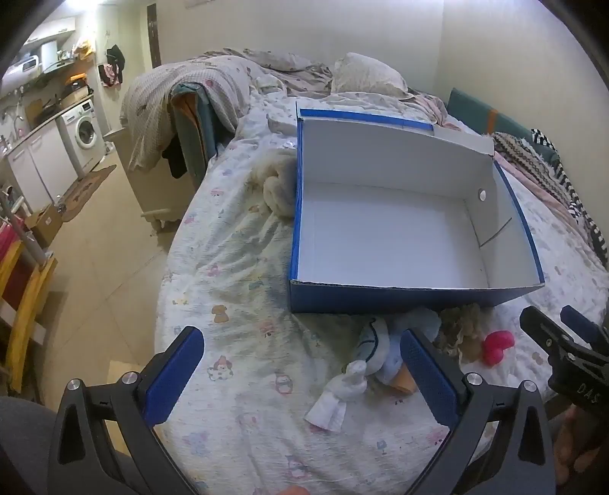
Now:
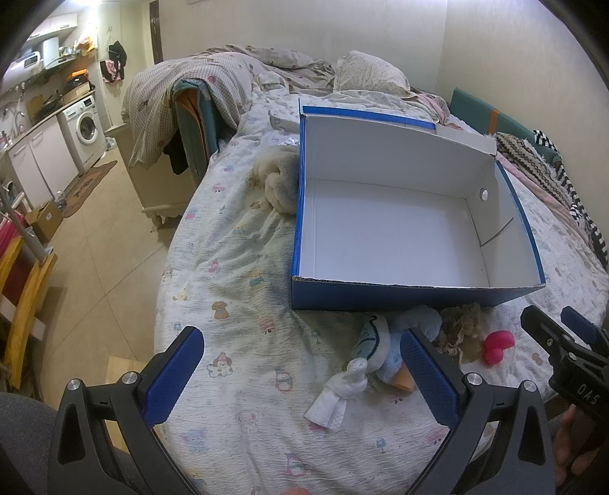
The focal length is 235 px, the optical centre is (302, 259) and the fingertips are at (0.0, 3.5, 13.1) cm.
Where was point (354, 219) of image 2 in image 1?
[354, 224]
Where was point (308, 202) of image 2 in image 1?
[306, 205]
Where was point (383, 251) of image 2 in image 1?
[383, 254]
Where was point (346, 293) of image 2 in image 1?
[344, 296]
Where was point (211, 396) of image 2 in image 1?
[212, 399]
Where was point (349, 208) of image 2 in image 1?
[348, 213]
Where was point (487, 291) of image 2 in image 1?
[486, 291]
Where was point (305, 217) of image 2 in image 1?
[304, 221]
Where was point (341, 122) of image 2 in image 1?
[339, 124]
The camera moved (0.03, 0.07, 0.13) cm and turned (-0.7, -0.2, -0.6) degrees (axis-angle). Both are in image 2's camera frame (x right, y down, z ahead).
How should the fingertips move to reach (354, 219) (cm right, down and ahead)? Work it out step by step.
Same point in image 1: (354, 224)
Lens distortion: small
With the camera's turn undone = (354, 224) rotated by (0.7, 0.2, 0.6) degrees = (355, 222)
Parallax in y = 222 − 219 = 3 px, too small to triangulate
Depth by eye ≈ 34.7 cm
Right of the camera ≈ 8.0 cm
Down from the camera ≈ -6.0 cm
From the fingertips = (right, down, depth) − fingertips = (8.0, -6.0, 34.7) − (0.0, 3.5, 13.1) = (8.0, -9.5, 21.6) cm
Between the fingers? no
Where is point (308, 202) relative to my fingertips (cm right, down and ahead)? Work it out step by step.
Same point in image 1: (306, 205)
Lens distortion: small
With the camera's turn undone = (306, 205) rotated by (0.7, 0.2, 0.6) degrees = (307, 202)
Parallax in x = 307 − 308 = -1 px, too small to triangulate
Depth by eye ≈ 35.9 cm
Right of the camera ≈ 0.9 cm
Down from the camera ≈ -8.9 cm
From the fingertips = (right, down, depth) − fingertips = (0.9, -8.9, 35.9) − (0.0, 3.5, 13.1) = (0.9, -12.4, 22.8) cm
Between the fingers? no
